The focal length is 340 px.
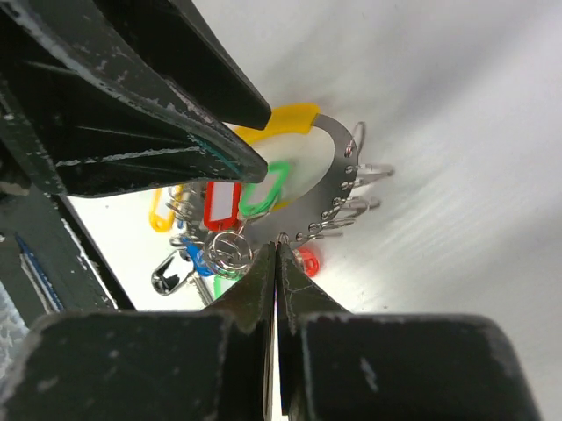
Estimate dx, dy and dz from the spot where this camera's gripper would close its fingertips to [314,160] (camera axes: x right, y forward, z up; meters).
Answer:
(0.022, 0.056, 0.048)

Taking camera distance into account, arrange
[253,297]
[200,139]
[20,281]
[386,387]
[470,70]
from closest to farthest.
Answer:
[386,387], [253,297], [200,139], [470,70], [20,281]

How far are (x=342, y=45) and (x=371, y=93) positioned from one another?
0.112 ft

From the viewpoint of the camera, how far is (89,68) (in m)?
0.080

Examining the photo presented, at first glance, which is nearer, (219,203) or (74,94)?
(74,94)

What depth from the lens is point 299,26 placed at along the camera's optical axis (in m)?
0.210

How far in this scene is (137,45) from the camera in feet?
0.418

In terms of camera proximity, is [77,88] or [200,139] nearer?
[77,88]

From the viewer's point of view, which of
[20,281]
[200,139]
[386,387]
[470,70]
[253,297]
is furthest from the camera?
[20,281]

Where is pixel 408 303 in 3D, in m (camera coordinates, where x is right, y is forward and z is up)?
(0.075, 0.199, -0.053)

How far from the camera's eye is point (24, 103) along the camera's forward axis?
8.7 cm

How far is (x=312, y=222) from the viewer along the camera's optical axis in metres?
0.156

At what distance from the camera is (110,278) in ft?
0.959

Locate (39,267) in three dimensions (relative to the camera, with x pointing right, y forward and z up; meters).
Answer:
(-0.227, 0.320, -0.052)

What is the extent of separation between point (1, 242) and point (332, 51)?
0.354 meters

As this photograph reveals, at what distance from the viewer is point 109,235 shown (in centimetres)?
28.7

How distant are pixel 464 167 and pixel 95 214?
28.0 centimetres

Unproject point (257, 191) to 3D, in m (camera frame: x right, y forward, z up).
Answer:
(-0.013, 0.191, 0.011)

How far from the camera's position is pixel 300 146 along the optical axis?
0.206m

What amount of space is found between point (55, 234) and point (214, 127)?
26.6 cm

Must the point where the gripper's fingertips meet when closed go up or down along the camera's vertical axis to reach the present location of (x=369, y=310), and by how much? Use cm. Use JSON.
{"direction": "down", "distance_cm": 4.4}

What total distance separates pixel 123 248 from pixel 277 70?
0.187 metres

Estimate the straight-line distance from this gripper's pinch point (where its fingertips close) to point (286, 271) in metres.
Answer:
0.042

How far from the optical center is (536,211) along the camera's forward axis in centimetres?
17.2

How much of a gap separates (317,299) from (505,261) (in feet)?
0.469

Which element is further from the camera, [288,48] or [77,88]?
[288,48]

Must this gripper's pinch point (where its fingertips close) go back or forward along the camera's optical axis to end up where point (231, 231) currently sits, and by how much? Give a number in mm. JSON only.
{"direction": "forward", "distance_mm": 27}
